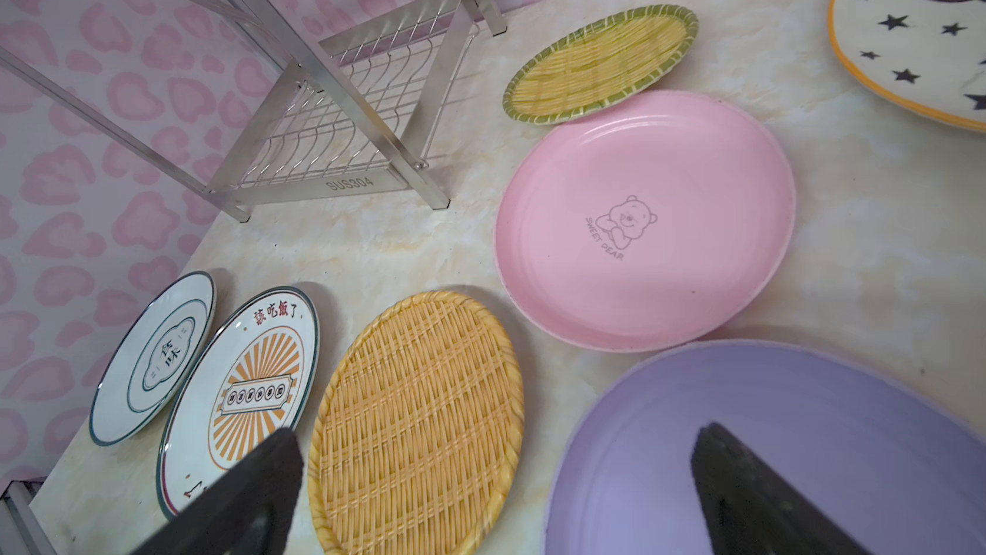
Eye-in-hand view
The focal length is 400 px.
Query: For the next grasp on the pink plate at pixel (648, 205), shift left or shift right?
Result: right
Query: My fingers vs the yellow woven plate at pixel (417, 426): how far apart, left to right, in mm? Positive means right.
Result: -57
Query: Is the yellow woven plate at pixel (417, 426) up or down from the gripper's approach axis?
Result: down
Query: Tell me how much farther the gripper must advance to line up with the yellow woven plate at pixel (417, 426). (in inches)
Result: 5
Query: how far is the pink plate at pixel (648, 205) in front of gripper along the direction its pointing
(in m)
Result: 0.21
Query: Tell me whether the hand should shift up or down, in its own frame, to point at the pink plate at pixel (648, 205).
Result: down
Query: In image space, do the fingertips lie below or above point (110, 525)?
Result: above
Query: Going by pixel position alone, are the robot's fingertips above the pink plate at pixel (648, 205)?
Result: no
